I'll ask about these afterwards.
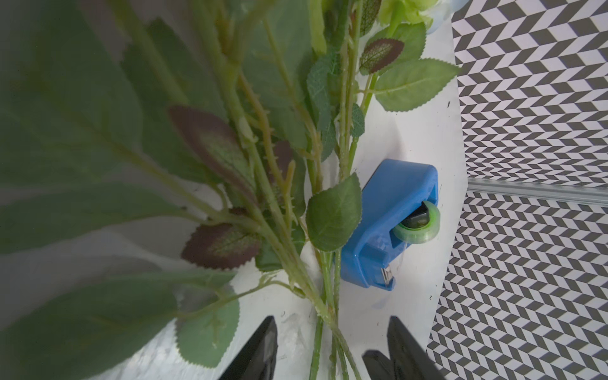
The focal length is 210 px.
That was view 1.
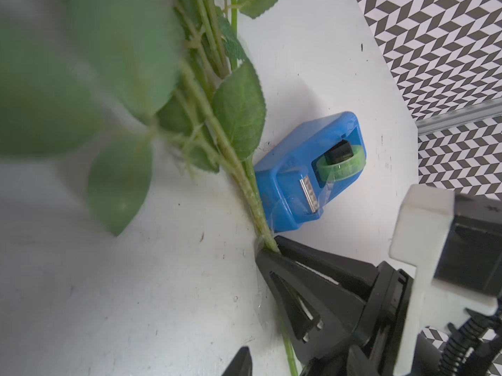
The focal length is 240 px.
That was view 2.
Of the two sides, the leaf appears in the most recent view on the left.
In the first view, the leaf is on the right.
